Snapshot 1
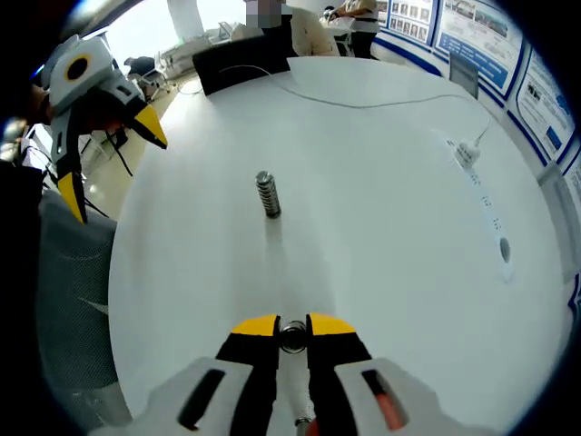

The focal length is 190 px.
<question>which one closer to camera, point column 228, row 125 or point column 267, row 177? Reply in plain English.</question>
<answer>Closer: point column 267, row 177</answer>
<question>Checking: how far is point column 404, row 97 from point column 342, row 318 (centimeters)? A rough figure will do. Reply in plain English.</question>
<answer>They're about 46 cm apart.</answer>
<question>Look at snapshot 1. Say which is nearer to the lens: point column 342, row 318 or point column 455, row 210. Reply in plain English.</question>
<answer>Point column 342, row 318, by the look of it.</answer>
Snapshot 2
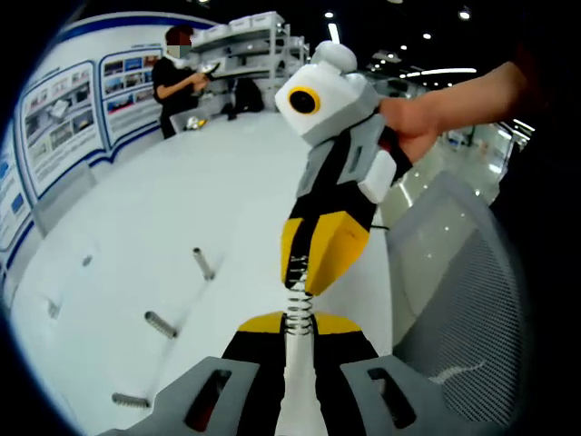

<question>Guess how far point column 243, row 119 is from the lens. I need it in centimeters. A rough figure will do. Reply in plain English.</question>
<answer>Somewhere near 125 cm.</answer>
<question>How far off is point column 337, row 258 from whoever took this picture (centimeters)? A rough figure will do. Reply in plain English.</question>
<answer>Close to 10 cm.</answer>
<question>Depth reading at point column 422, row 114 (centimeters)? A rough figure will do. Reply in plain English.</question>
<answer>Maybe 14 cm.</answer>
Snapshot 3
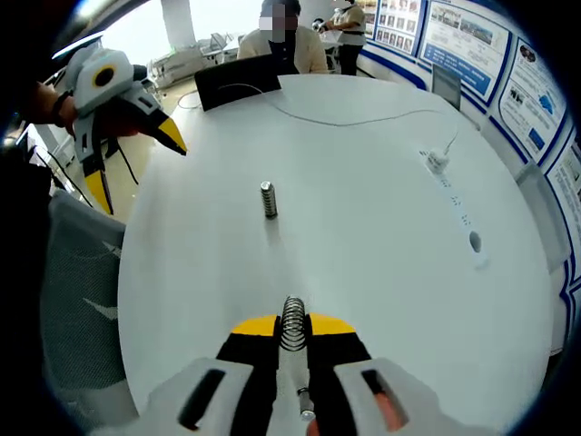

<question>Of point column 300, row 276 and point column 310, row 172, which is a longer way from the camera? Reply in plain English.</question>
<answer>Point column 310, row 172 is further away.</answer>
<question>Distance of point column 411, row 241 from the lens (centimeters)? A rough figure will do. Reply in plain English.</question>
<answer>I'd estimate 23 cm.</answer>
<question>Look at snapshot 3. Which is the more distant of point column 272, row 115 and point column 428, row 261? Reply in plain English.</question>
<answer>Point column 272, row 115 is farther.</answer>
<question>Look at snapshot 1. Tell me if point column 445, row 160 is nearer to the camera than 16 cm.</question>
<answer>No.</answer>
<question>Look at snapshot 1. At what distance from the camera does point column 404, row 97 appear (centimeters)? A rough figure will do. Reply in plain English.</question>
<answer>About 31 cm from the camera.</answer>
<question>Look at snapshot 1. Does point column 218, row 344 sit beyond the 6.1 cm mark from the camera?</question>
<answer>Yes.</answer>
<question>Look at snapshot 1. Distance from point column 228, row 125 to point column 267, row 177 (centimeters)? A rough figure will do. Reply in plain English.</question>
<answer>About 20 cm, straight-line.</answer>
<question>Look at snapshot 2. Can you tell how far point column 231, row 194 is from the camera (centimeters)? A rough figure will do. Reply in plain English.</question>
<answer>43 cm.</answer>
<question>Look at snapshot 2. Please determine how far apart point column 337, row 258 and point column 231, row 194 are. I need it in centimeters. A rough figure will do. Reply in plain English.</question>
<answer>roughly 38 cm</answer>
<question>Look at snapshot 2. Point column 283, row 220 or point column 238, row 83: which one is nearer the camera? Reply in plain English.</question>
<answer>Point column 283, row 220.</answer>
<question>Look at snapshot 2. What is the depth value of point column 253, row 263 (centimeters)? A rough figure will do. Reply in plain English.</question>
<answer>Looks like 28 cm.</answer>
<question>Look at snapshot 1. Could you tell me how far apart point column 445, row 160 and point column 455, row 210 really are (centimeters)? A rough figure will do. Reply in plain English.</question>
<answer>About 9 cm apart.</answer>
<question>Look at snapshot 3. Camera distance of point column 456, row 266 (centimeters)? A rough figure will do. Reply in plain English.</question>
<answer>Around 21 cm.</answer>
